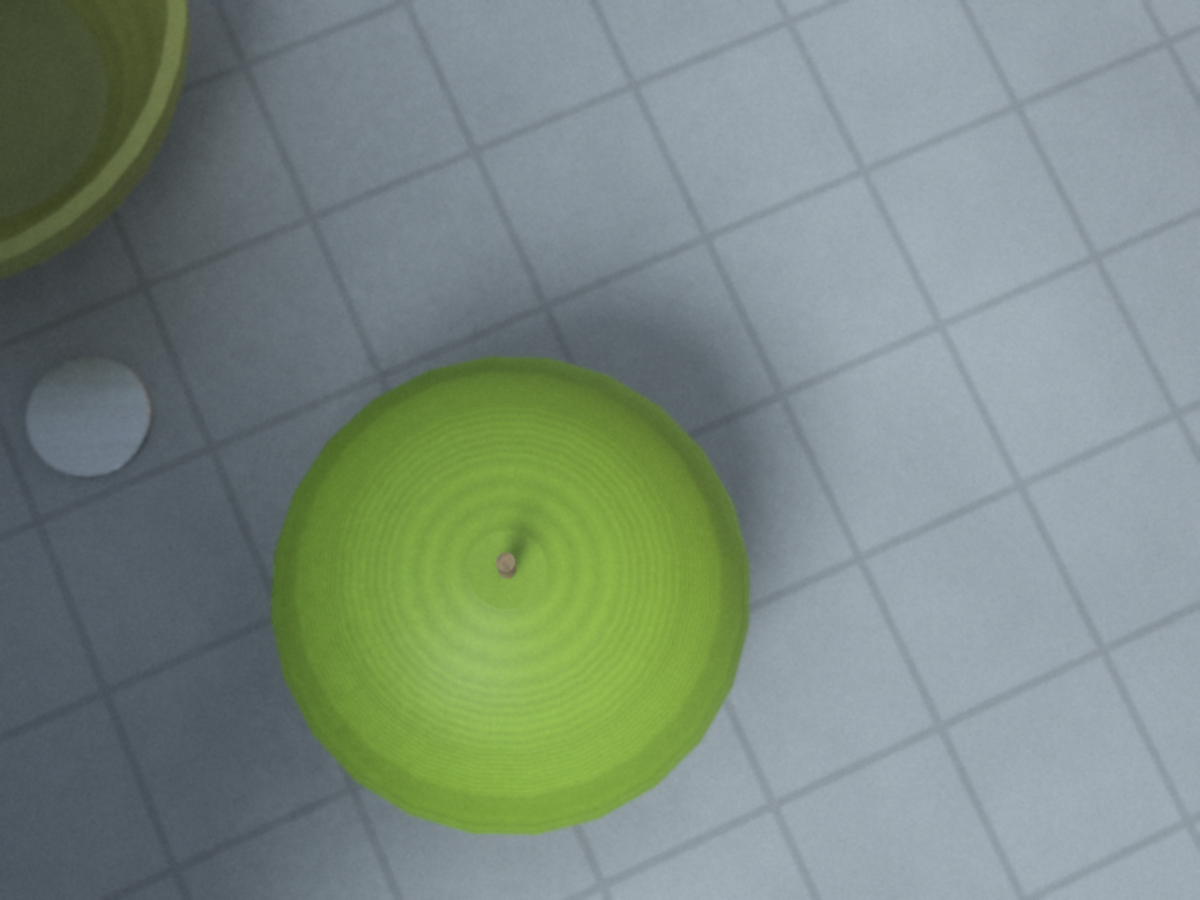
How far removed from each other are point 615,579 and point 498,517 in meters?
0.018

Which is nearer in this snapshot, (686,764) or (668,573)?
(668,573)

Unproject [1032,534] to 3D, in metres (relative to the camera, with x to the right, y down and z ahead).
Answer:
(0.080, 0.016, 0.286)

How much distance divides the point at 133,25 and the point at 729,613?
157mm

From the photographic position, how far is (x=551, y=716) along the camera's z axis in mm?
213

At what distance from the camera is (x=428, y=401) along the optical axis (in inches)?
8.92

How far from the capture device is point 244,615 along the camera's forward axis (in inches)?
10.94

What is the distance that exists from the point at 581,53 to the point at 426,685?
141mm

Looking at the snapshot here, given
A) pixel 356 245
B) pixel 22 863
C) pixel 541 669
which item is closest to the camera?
pixel 541 669

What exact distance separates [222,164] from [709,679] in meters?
0.141

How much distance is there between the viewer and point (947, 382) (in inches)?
11.42

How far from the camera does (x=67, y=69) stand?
291 mm

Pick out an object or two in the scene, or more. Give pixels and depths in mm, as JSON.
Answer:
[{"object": "coin", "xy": [89, 417], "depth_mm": 281}]

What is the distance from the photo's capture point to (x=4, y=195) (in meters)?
0.286

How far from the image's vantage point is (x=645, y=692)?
217 millimetres

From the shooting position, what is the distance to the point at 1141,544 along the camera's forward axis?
286 mm

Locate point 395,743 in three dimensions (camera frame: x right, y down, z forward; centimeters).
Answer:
(-2.9, 4.1, 21.7)
